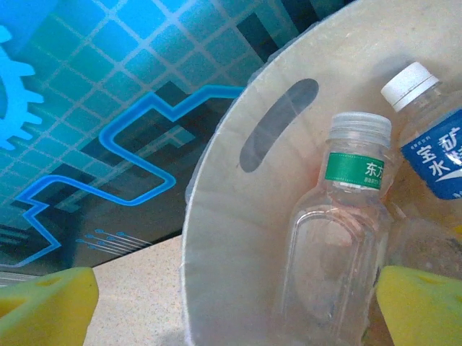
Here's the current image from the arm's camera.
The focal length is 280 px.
Query: Across and up/down, how far is the blue gear drawing from where the TCP is pointing?
Result: You'd go 21.7cm left and 4.4cm up.
Query: how much distance between gripper fingers and the bottle located at [341, 223]
Result: Approximately 10.8cm.
Query: How far ahead of the fingertips is the blue gear drawing, measured along the gripper's pointing direction?
Result: 22.1cm forward.
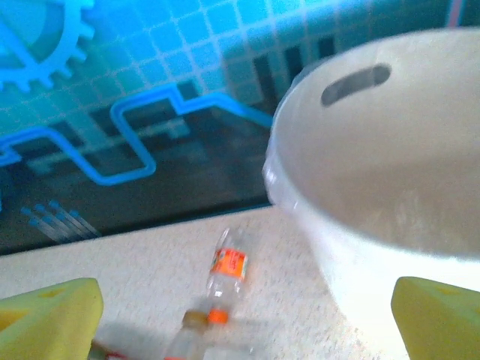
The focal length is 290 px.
Query: how much distance between gripper fingers and the bottle located at [226, 281]
Result: Approximately 39.5cm.
